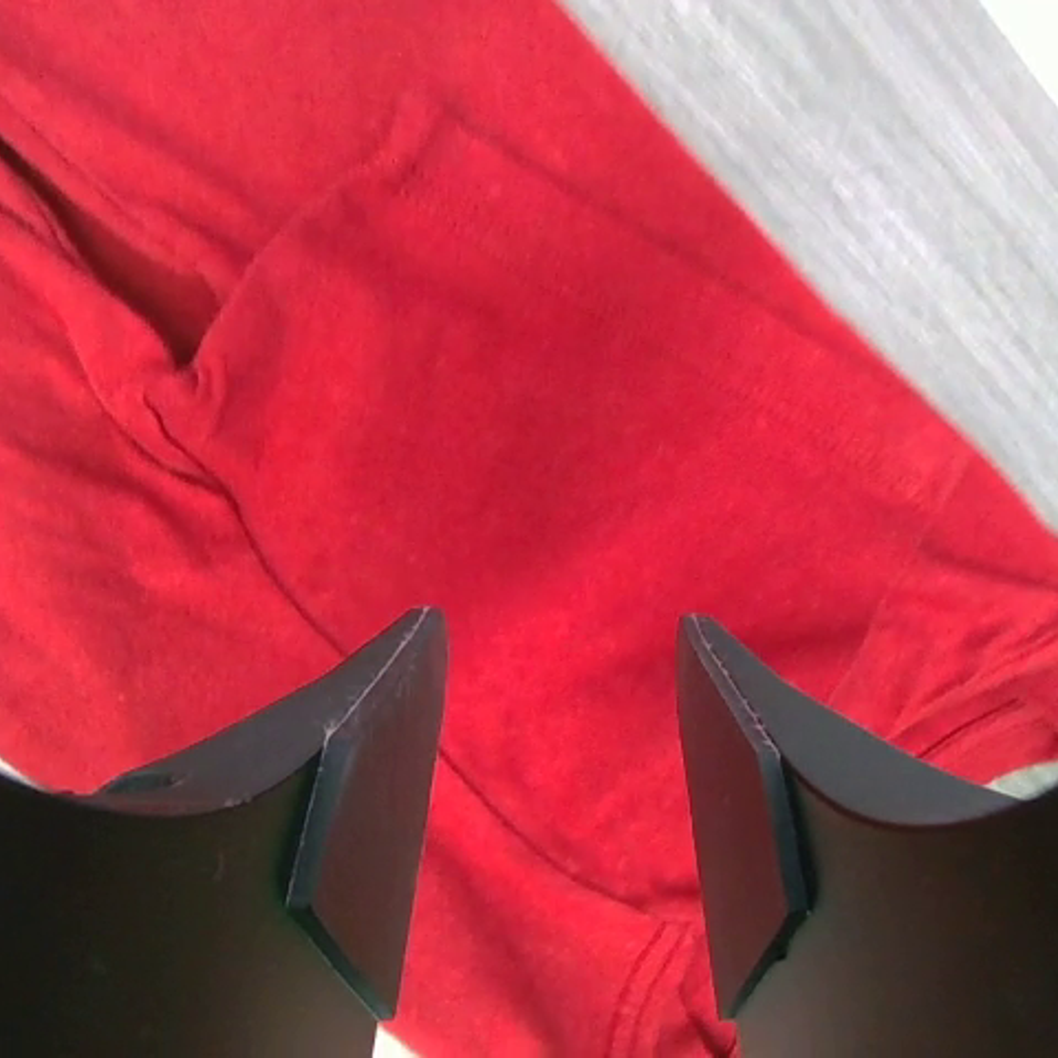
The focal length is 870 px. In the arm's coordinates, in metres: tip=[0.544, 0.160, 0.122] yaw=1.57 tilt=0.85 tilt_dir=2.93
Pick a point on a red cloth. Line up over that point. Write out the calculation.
Red cloth: pixel (292, 320)
Where the gripper would land: (484, 575)
Error right in the image ~ -0.050 m
Error up in the image ~ 0.067 m
Image right, in the arm's axes = (cos(yaw), sin(yaw)) = (cos(1.57), sin(1.57)) = (0.001, 1.000)
Image up, in the arm's axes = (-sin(yaw), cos(yaw)) = (-1.000, 0.001)
Move = error right * image right + error up * image up = -0.050 * (0.001, 1.000) + 0.067 * (-1.000, 0.001) = (-0.067, -0.050) m
Target = tip + move = (0.544, 0.160) + (-0.067, -0.050) = (0.477, 0.110) m
Distance to move = sqrt((-0.067)**2 + (-0.050)**2) = 0.084 m
Already lined up (within 0.02 m)? 0.084 >= 0.02, so no
